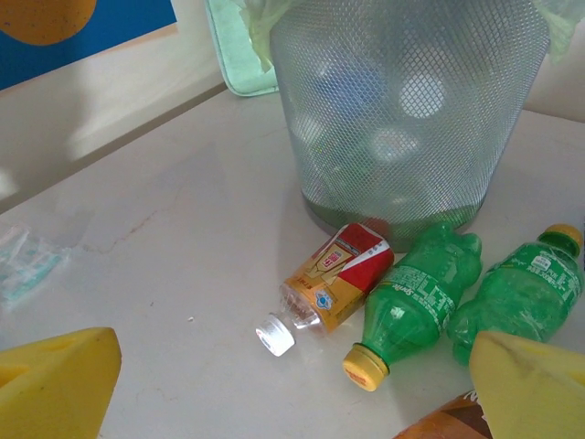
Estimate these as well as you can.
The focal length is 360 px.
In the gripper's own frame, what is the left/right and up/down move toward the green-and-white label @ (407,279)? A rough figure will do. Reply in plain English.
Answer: The alignment correction needed for the green-and-white label @ (407,279) in the gripper frame is 0.09m right and 0.10m down.
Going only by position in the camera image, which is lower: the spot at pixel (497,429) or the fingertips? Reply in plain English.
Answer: In the camera image, the spot at pixel (497,429) appears lower than the fingertips.
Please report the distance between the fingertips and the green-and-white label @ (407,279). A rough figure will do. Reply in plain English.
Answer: The green-and-white label @ (407,279) is located 0.21m from the end effector's fingertips.
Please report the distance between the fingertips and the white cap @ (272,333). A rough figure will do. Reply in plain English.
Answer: The white cap @ (272,333) is located 0.20m from the end effector's fingertips.
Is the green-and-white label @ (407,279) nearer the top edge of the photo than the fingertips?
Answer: Yes.
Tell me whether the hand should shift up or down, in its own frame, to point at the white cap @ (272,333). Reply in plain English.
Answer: To aim directly at the white cap @ (272,333), the end effector must shift, in its own frame, down.
